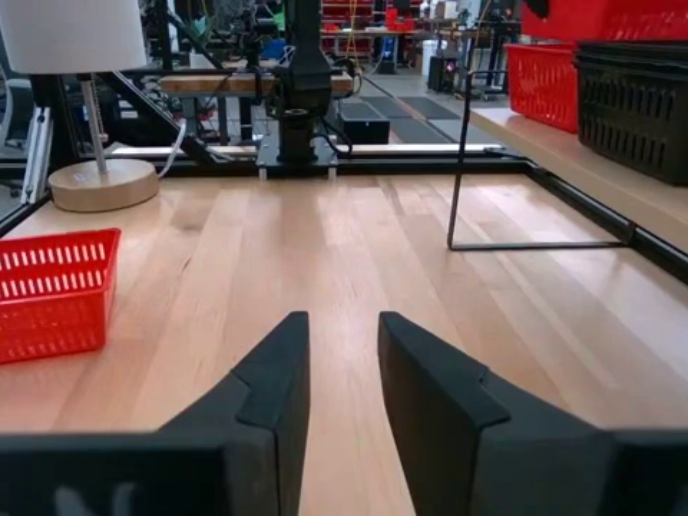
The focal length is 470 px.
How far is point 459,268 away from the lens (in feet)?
1.618

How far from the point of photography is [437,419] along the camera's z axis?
73 mm

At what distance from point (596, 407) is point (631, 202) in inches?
5.84

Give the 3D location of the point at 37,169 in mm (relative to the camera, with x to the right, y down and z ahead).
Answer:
(-450, -130, 642)

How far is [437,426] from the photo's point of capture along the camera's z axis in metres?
0.073

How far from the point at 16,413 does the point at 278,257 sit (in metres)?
0.276

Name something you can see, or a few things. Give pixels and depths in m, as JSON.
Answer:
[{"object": "black baskets", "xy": [665, 99], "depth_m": 0.256}]

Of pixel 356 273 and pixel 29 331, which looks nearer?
pixel 29 331

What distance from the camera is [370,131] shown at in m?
2.421

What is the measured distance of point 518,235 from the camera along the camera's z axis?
573 millimetres

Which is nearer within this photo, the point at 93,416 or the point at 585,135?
the point at 93,416

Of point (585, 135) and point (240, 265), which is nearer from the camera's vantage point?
point (585, 135)

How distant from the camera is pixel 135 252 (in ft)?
1.608

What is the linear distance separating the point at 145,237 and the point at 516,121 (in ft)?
1.344

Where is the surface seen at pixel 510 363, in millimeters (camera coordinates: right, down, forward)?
(126, 80, 362)

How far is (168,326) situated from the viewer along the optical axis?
0.379 metres

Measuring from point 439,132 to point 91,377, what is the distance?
3.321 metres

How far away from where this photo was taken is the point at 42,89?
2.179 feet
